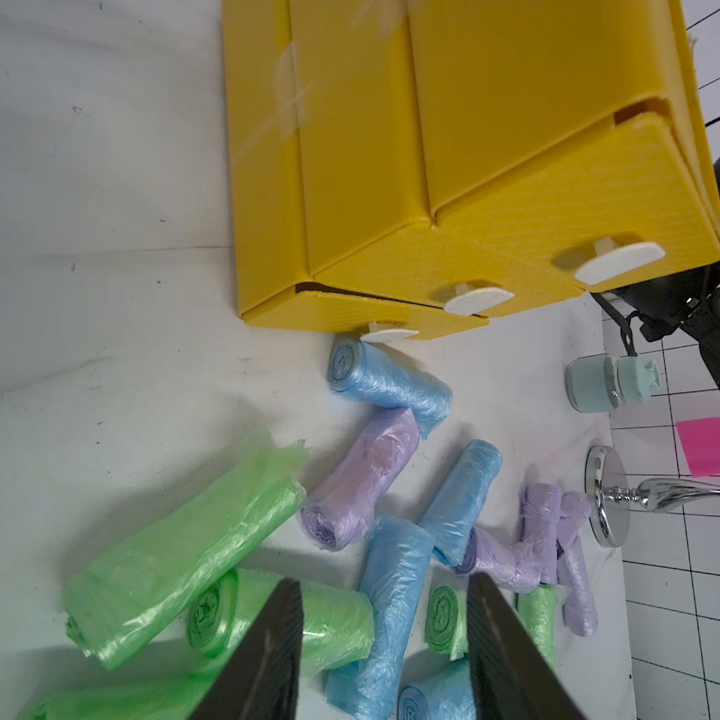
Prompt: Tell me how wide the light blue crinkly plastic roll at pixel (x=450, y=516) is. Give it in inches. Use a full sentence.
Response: In reality, the light blue crinkly plastic roll at pixel (x=450, y=516) is 1.5 in wide.

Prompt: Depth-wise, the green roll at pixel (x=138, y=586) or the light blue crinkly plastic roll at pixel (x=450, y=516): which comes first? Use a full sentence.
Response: Between the green roll at pixel (x=138, y=586) and the light blue crinkly plastic roll at pixel (x=450, y=516), the lens is nearest to the green roll.

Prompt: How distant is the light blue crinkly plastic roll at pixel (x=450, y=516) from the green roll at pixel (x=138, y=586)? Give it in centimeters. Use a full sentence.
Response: Measured point to point, the green roll at pixel (x=138, y=586) and the light blue crinkly plastic roll at pixel (x=450, y=516) are 23.0 cm apart.

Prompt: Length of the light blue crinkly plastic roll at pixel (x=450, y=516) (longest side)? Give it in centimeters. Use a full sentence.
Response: Based on the photo, the length of the light blue crinkly plastic roll at pixel (x=450, y=516) is estimated at 10.8 cm.

